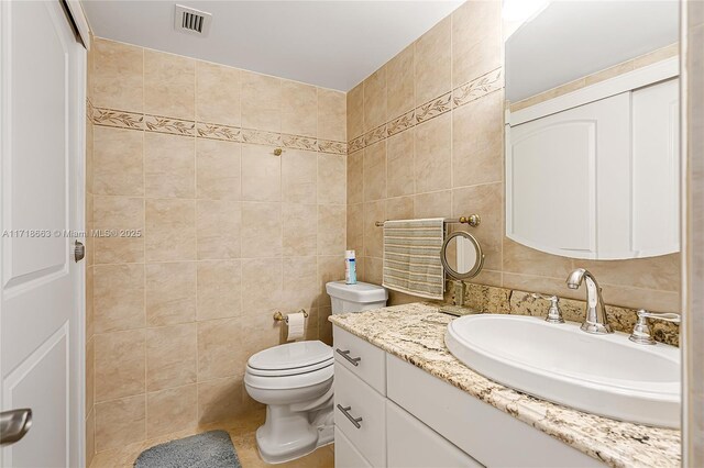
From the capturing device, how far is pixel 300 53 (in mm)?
1893

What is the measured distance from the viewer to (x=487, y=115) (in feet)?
4.47

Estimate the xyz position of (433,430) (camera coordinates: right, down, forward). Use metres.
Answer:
(0.21, 0.50, 0.86)

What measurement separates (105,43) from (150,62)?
20cm

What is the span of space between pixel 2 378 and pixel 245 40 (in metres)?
1.69

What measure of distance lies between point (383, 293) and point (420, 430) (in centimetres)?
105

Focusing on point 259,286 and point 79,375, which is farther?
point 259,286

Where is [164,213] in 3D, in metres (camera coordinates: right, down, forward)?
(-1.03, -0.11, 1.88)

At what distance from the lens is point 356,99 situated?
228 centimetres

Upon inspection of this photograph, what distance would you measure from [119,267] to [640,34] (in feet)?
7.46

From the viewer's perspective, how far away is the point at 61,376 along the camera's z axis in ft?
3.67

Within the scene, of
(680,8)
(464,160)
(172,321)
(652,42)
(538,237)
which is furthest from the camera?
(172,321)

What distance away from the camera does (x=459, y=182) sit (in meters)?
1.50

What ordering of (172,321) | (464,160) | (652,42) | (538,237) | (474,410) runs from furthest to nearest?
1. (172,321)
2. (464,160)
3. (538,237)
4. (652,42)
5. (474,410)

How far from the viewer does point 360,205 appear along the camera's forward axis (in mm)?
2236

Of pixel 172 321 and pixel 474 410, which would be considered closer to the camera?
pixel 474 410

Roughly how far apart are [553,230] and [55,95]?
1.64 m

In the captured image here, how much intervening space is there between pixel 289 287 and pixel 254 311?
0.85 ft

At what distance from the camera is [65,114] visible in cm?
117

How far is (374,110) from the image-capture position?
209cm

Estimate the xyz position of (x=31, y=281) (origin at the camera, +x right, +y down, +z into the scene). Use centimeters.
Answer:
(-81, 12, 86)

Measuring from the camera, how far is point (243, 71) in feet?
6.81

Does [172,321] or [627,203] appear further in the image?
[172,321]
